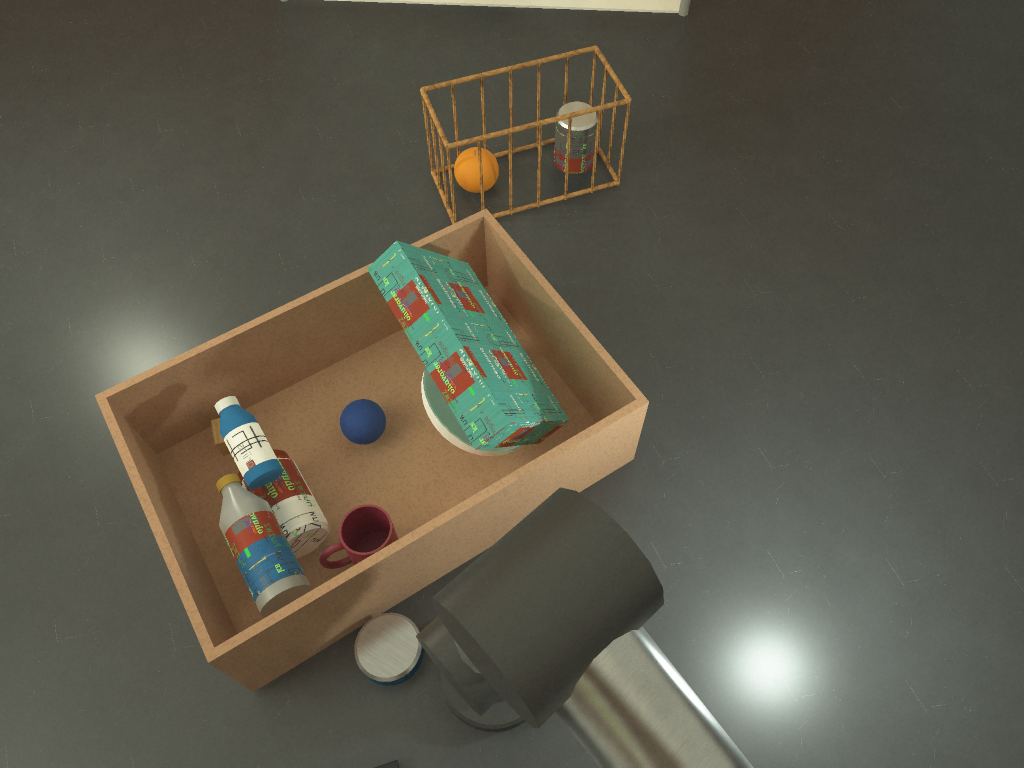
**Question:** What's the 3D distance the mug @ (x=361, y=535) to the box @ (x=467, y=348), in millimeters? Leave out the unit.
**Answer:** 316

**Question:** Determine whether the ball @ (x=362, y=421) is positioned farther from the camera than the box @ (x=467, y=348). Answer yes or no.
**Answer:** Yes

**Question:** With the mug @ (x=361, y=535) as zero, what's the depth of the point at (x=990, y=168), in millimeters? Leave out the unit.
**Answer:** 367

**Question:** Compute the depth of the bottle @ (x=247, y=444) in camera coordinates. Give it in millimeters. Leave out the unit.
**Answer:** 1035

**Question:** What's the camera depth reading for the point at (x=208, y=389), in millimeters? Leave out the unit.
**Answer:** 1140

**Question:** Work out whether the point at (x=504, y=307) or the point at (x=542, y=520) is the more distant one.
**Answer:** point at (x=504, y=307)

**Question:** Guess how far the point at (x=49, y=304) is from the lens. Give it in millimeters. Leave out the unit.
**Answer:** 1332

